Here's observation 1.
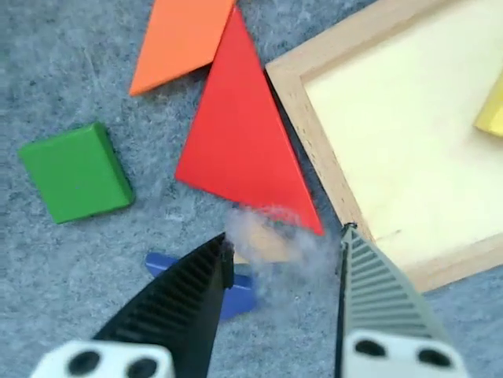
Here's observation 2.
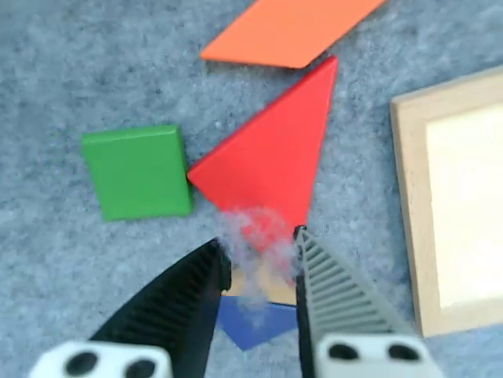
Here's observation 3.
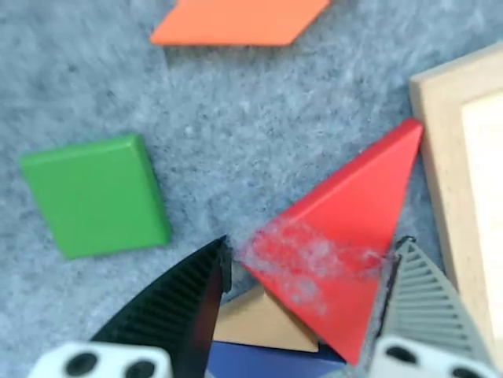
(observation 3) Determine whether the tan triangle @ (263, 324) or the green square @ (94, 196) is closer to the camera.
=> the green square
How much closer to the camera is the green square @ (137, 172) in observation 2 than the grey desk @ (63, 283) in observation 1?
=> 1.8 inches
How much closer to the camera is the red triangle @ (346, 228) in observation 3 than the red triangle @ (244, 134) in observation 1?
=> 1.1 inches
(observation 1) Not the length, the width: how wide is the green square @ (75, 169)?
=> ~1.4 inches
